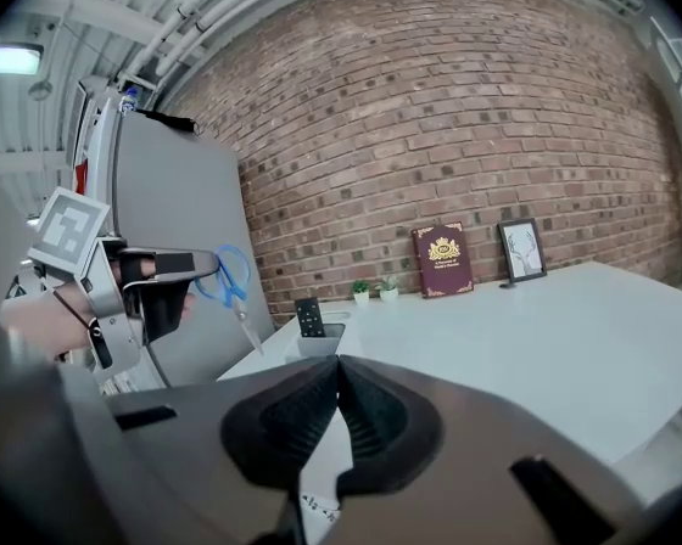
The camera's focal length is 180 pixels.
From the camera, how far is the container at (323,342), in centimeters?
30.1 centimeters.
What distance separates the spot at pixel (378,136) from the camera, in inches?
22.4 inches.
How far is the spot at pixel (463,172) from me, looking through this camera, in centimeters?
51.6 centimeters.
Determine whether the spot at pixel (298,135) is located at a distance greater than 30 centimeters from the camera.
Yes.
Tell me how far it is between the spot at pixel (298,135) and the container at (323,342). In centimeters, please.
78.9 centimeters.
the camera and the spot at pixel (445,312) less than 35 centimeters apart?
No.
